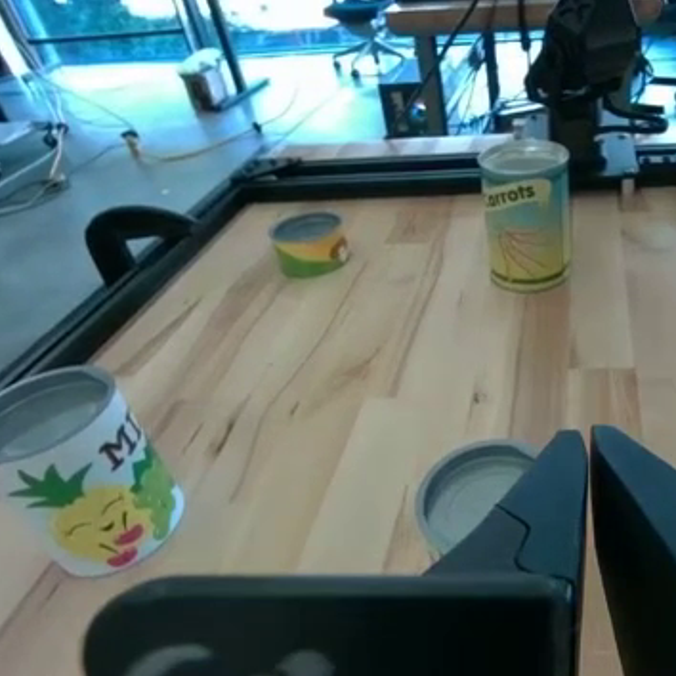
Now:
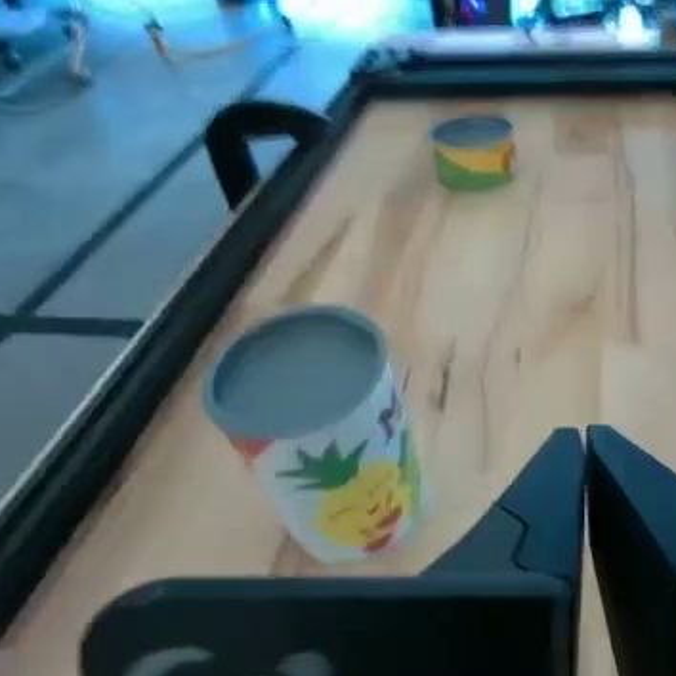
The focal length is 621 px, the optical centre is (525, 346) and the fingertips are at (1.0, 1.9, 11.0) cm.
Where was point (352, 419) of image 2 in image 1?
[69, 448]
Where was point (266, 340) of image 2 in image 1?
[27, 394]
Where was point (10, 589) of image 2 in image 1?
out of view
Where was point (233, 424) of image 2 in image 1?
out of view
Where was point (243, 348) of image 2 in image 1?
[6, 400]
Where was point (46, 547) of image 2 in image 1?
out of view
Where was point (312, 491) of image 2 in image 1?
[42, 509]
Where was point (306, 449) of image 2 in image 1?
[26, 471]
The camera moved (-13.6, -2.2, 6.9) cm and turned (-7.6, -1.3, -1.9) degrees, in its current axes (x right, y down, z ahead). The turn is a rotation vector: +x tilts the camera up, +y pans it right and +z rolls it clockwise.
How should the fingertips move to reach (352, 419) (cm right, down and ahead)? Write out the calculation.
Match in image 1: (69, 448)
Lens distortion: small
Without the rotation = (69, 448) rotated by (7.6, 1.3, 1.9) degrees = (94, 349)
Shift in x = 94 - 352 = -258 px
Pixels from centre = 94 - 525 = -431 px
Depth = (focal length × move right - pixels from centre × move ahead) / shift = (621 × (-13.6) - (-431) × 6.9) / (-258) = (-8445.6 - (-2973.9)) / (-258) = -5471.7 / (-258) = 21.2 cm
Right of the camera = (x - centre x) × depth / focal length = (352 - 525) × 21.2 / 621 = -5.9 cm
Down from the camera = (y - centre y) × depth / focal length = (419 - 346) × 21.2 / 621 = 2.5 cm
From the fingertips = (right, down, depth) - fingertips = (-5.9, 2.5, 21.2) - (1.0, 1.9, 11.0) = (-6.9, 0.6, 10.2) cm
Would closing now pinch that exact spot? no
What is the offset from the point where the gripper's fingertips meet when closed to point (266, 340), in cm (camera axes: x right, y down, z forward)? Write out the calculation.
Match in image 1: (27, 394)
Lens distortion: small
Without the rotation = (27, 394) rotated by (7.6, 1.3, 1.9) degrees = (50, 295)
Shift in x = 50 - 266 = -216 px
Pixels from centre = 50 - 525 = -475 px
Depth = (focal length × move right - pixels from centre × move ahead) / shift = (621 × (-13.6) - (-475) × 6.9) / (-216) = (-8445.6 - (-3277.5)) / (-216) = -5168.1 / (-216) = 23.9 cm
Right of the camera = (x - centre x) × depth / focal length = (266 - 525) × 23.9 / 621 = -10.0 cm
Down from the camera = (y - centre y) × depth / focal length = (340 - 346) × 23.9 / 621 = -0.2 cm
From the fingertips = (right, down, depth) - fingertips = (-10.0, -0.2, 23.9) - (1.0, 1.9, 11.0) = (-11.0, -2.1, 12.9) cm
Would closing now pinch that exact spot? no
